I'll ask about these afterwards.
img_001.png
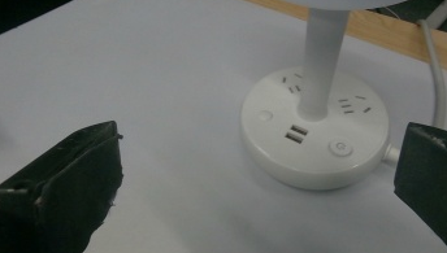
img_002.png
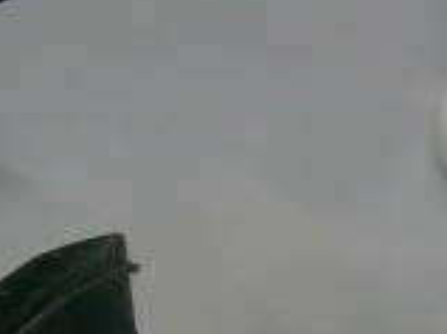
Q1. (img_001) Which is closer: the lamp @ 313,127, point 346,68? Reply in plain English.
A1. The lamp @ 313,127 is nearer the lens.

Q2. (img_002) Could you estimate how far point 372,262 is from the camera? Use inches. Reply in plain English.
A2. Estimated at 10.4 inches.

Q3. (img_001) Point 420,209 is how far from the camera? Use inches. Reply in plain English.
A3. 3.1 inches, roughly.

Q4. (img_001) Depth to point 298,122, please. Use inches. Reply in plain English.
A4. About 8.7 inches from the camera.

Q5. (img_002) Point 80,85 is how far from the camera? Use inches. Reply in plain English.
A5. Point 80,85 sits about 17.4 inches away.

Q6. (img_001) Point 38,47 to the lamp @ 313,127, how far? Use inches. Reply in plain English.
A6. Roughly 15.2 inches in a straight line.

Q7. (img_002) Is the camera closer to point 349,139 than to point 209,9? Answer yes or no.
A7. yes

